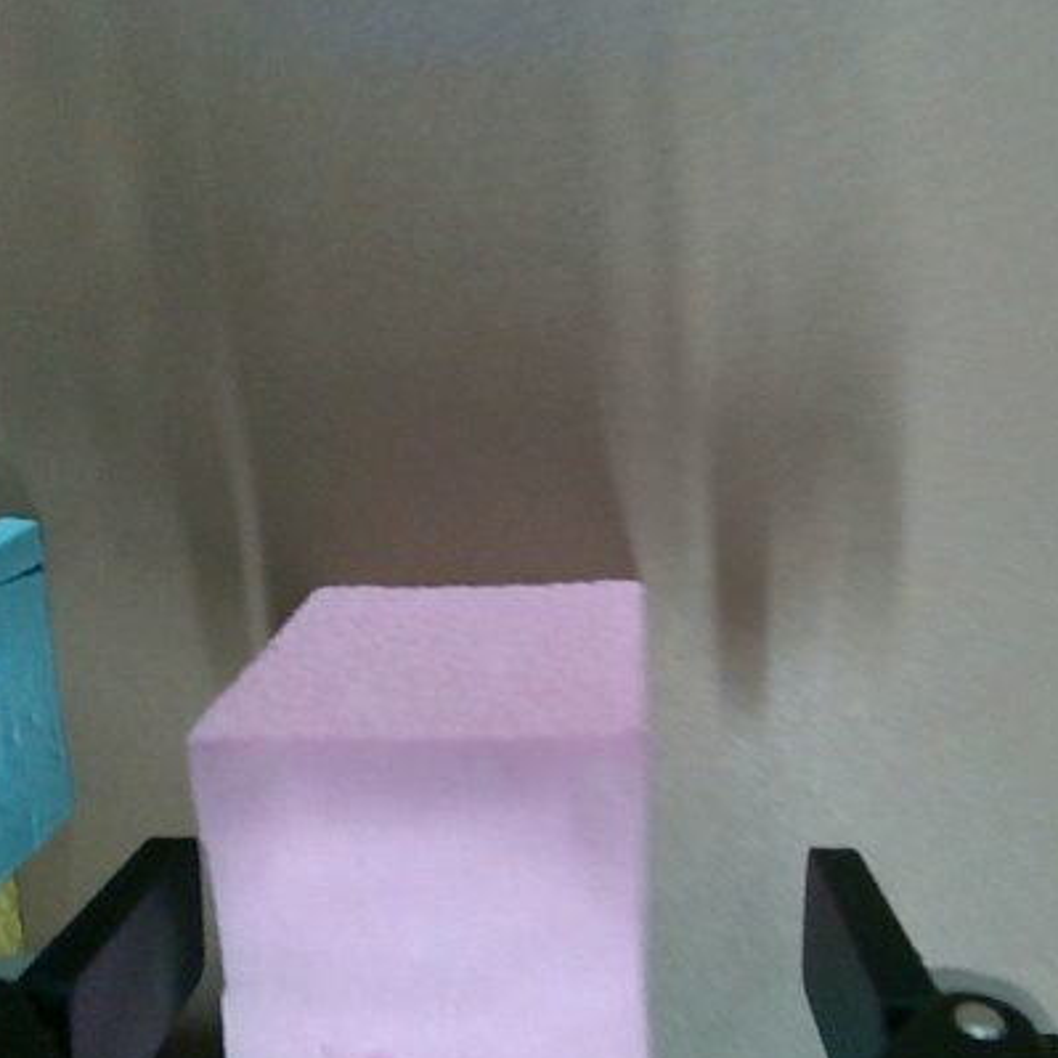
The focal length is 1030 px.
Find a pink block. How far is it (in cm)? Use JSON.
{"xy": [417, 778], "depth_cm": 12.1}
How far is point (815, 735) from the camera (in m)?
0.19
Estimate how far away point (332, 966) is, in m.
0.13
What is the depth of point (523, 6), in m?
0.16
